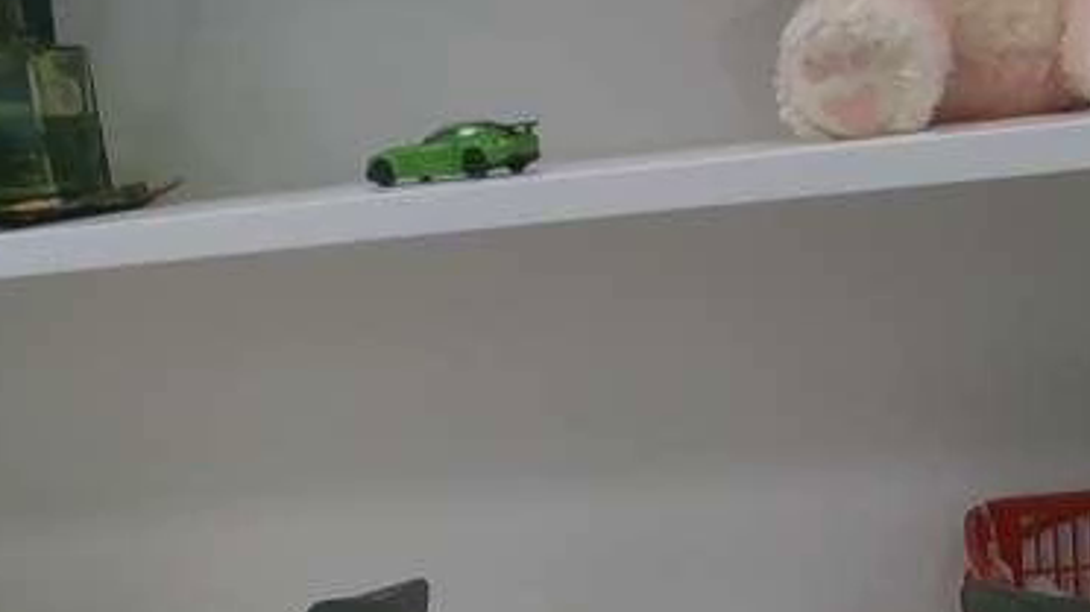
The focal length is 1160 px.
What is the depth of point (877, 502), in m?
0.71
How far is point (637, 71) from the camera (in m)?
0.68
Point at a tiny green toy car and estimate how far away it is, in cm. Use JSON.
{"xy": [476, 147], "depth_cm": 50.0}
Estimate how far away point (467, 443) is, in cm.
73.4
